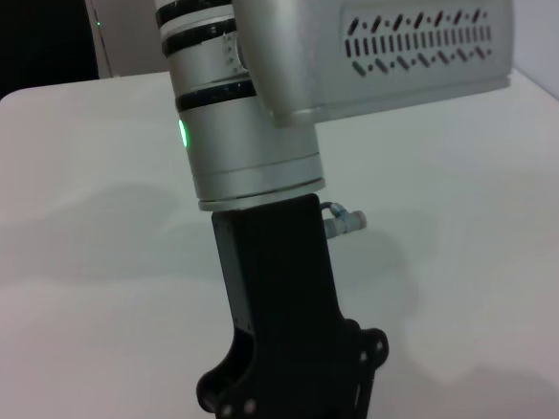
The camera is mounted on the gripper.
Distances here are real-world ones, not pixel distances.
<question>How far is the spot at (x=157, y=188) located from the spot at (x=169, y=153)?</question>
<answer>~5.8 cm</answer>
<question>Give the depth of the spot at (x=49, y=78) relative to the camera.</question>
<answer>~136.2 cm</answer>
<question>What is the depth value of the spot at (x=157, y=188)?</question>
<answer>~51.4 cm</answer>
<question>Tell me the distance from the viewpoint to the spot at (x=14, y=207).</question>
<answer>~49.7 cm</answer>
